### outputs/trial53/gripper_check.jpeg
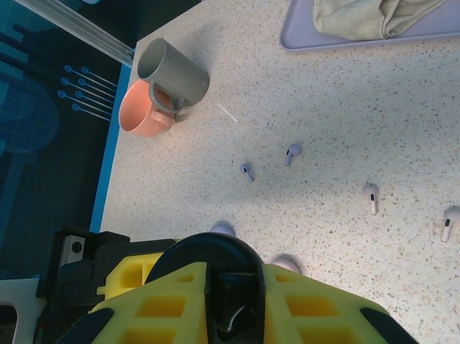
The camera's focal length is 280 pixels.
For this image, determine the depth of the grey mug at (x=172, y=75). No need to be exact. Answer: 49 cm
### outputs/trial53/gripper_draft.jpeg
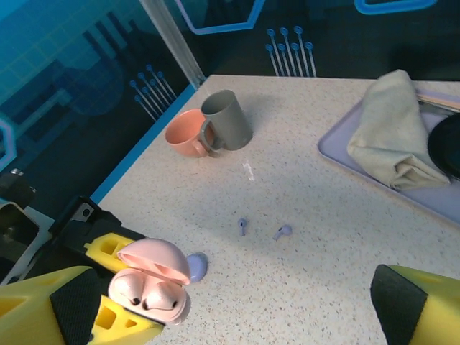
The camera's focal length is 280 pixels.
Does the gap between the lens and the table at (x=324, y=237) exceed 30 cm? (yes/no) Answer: yes
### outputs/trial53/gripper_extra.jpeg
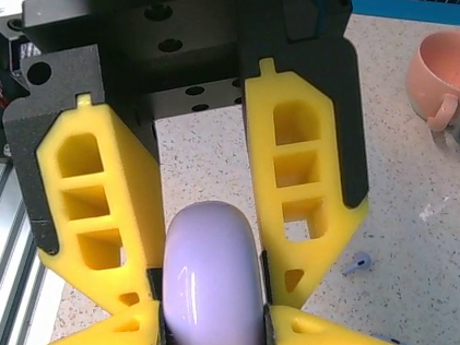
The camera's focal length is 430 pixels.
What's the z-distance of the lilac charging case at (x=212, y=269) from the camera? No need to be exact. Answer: 8 cm
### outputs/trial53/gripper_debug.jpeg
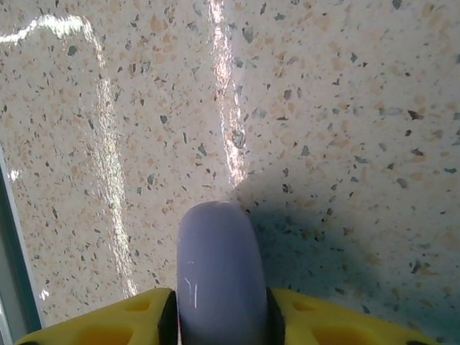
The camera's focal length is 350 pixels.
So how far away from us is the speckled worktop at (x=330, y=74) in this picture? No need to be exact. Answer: 9 cm
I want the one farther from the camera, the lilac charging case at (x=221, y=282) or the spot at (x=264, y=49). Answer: the spot at (x=264, y=49)
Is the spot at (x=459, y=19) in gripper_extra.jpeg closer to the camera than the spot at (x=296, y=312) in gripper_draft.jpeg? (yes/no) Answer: no
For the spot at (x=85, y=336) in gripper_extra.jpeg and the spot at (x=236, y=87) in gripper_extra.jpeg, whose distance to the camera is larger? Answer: the spot at (x=236, y=87) in gripper_extra.jpeg
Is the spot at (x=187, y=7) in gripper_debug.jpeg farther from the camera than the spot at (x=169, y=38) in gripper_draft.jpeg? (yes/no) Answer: no
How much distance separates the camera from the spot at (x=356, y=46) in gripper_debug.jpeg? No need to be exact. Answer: 9 cm
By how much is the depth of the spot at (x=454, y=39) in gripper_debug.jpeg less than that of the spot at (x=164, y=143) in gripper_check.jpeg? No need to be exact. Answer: 52 cm
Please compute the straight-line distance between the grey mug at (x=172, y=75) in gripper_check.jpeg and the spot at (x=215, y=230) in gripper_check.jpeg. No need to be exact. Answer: 28 cm
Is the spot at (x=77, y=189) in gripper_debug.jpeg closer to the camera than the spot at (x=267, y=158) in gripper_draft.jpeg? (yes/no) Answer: yes
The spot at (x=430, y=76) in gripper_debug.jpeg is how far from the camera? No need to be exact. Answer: 8 cm
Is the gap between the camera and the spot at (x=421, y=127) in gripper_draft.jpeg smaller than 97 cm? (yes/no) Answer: yes
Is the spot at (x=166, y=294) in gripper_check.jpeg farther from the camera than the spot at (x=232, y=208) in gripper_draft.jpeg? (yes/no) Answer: no
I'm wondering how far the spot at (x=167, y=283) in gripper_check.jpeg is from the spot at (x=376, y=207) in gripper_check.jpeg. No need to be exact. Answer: 30 cm
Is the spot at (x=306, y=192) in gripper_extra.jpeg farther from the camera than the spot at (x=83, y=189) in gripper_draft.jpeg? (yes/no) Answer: no
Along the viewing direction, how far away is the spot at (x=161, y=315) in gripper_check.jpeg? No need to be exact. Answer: 7 cm
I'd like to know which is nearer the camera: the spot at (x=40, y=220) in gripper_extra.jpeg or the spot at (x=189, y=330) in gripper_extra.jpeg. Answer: the spot at (x=189, y=330) in gripper_extra.jpeg
